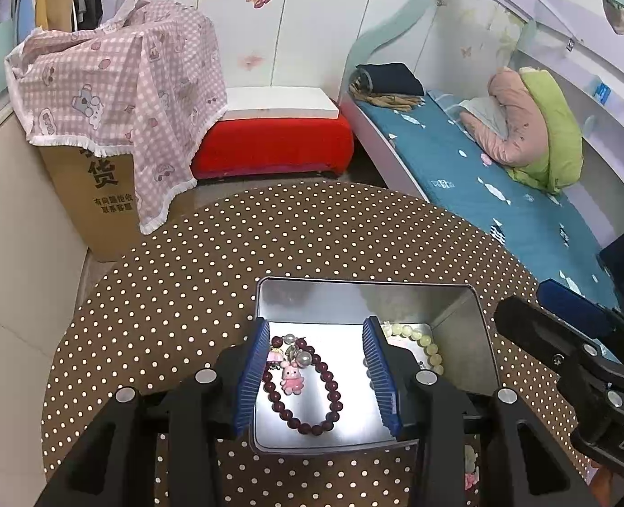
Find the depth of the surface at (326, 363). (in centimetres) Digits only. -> 19.1
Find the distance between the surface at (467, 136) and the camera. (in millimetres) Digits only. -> 1228
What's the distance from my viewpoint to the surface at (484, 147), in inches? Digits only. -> 45.4
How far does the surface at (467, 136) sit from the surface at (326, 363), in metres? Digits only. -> 1.496
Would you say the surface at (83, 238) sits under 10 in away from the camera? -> no
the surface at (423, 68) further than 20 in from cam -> yes
